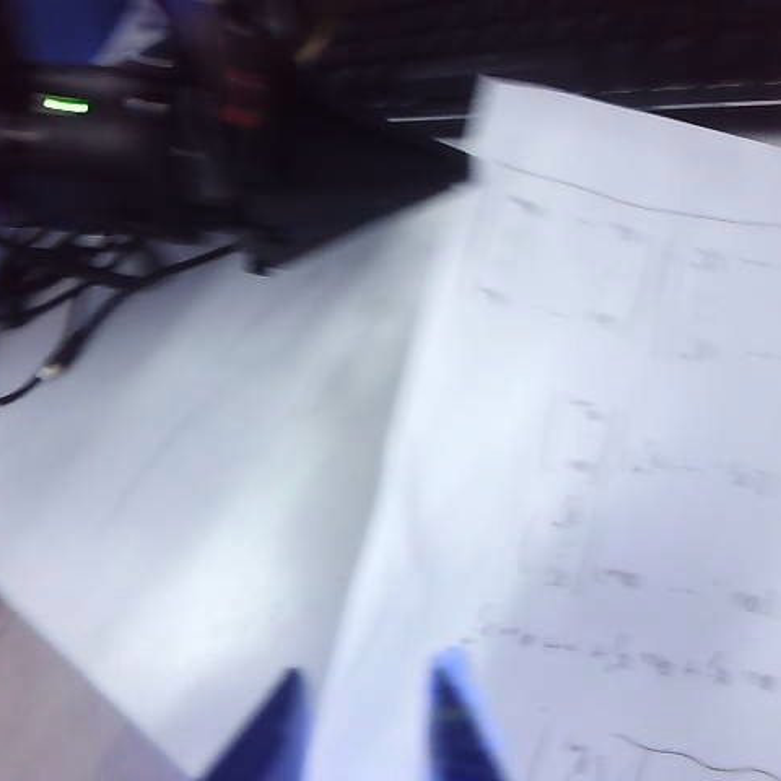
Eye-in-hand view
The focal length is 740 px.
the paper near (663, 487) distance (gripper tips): 19.7 cm
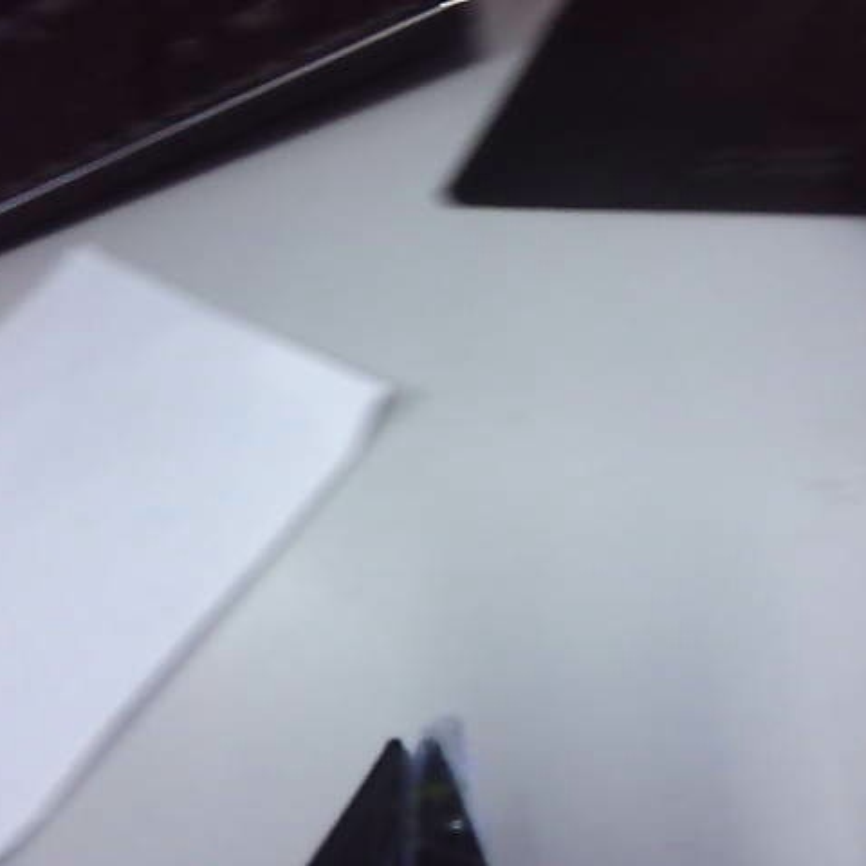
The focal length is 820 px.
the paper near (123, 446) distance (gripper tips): 21.7 cm
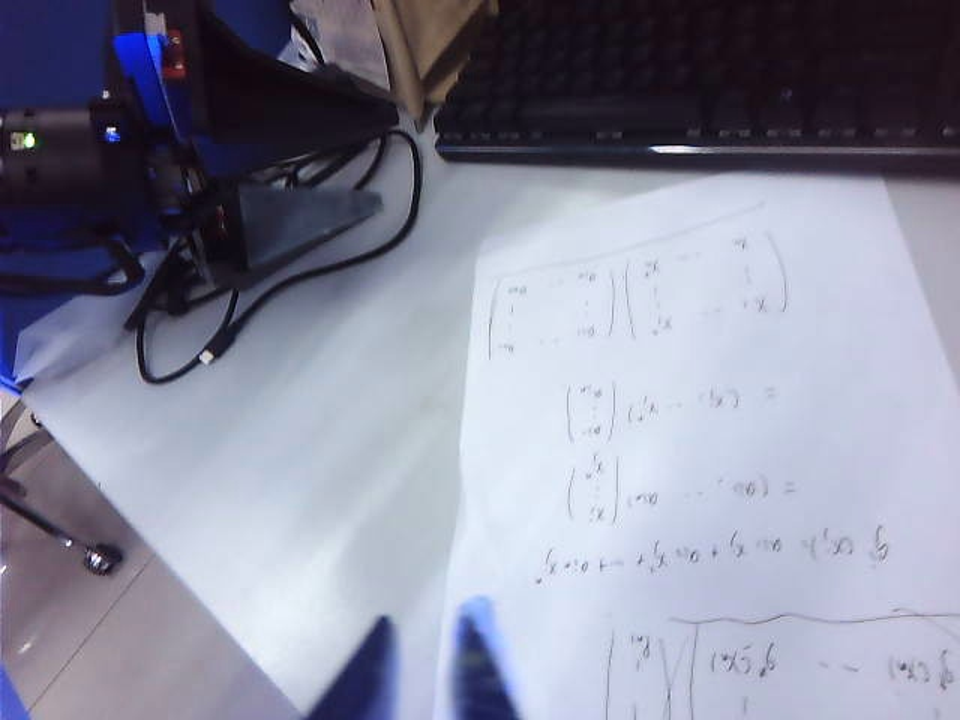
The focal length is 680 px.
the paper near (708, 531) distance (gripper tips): 20.3 cm
